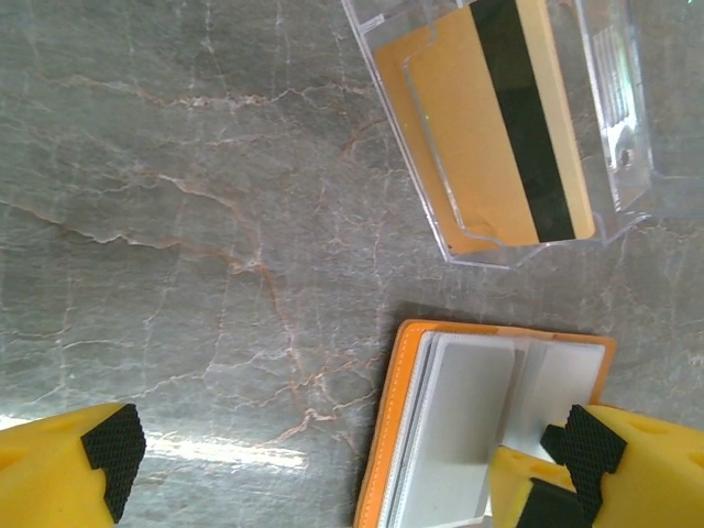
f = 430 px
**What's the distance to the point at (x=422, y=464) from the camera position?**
7.5 inches

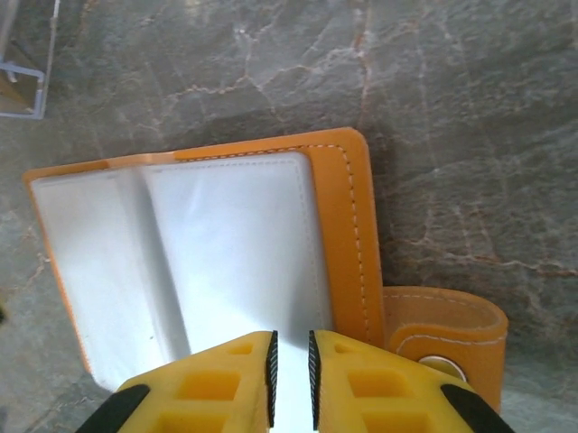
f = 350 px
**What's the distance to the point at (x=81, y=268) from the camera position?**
5.6 inches

